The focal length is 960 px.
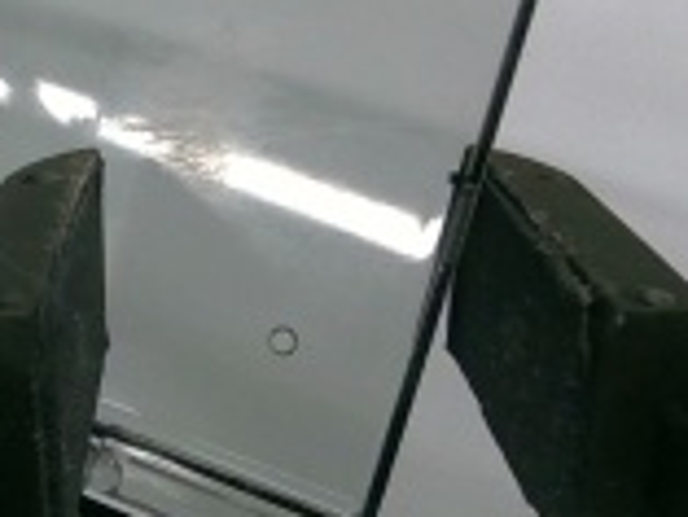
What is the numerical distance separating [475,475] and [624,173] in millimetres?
64

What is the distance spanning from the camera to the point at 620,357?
0.074 metres

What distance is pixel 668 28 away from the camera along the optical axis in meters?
0.196

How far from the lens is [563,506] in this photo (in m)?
0.082

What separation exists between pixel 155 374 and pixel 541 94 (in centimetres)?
9.1

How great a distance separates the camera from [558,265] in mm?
80

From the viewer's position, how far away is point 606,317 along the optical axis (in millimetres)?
73

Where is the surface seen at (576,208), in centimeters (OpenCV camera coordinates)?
(2.1, -0.5, 8.9)

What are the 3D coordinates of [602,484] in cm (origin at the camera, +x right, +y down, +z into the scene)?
(2.0, 1.7, 7.8)

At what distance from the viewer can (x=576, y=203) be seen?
91mm

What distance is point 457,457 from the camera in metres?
0.152

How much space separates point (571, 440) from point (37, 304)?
4.4 centimetres

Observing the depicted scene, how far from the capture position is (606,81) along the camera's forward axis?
189 mm

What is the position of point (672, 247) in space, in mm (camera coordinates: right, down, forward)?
(56, -2, 171)

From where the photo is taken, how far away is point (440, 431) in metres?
0.154
